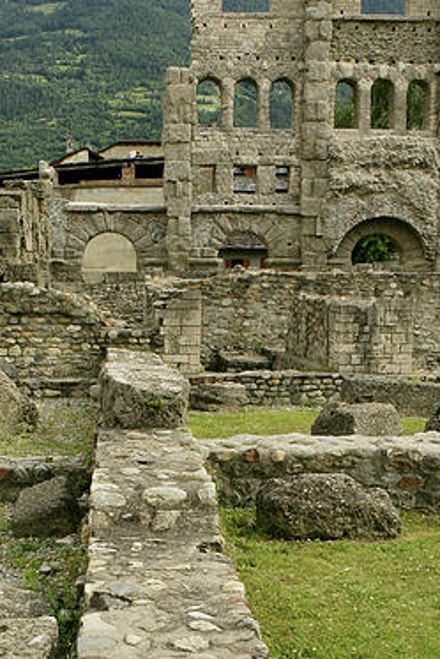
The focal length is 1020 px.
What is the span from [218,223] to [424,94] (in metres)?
9.02

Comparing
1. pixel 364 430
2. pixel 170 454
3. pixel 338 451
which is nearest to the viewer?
pixel 170 454

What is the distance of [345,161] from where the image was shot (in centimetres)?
3701

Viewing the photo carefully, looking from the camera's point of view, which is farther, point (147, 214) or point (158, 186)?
point (158, 186)

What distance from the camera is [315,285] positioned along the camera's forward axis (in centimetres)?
2473

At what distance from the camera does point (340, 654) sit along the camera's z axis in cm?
570

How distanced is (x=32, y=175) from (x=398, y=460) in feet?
164

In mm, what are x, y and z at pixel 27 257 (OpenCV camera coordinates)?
(-5347, -1980, 28563)

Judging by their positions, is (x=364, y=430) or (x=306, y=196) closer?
(x=364, y=430)

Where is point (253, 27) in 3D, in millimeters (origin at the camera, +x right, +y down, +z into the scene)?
(1020, -10035, 36971)

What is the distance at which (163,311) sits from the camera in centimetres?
1937

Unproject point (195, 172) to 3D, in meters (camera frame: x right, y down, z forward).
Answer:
(-0.92, -5.27, 36.39)

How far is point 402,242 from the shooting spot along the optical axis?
38274 millimetres

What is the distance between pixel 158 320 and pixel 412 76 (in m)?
21.9

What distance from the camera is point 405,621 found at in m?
6.39

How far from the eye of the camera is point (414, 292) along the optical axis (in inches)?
1001

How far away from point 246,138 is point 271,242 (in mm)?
3649

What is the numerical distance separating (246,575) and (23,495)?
7.41 feet

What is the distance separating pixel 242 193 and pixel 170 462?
2969 cm

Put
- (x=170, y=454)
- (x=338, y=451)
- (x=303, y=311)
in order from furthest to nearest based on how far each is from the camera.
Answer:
(x=303, y=311) → (x=338, y=451) → (x=170, y=454)

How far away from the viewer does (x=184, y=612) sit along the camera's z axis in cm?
462

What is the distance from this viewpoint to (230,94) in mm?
36818

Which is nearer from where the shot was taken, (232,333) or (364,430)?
(364,430)
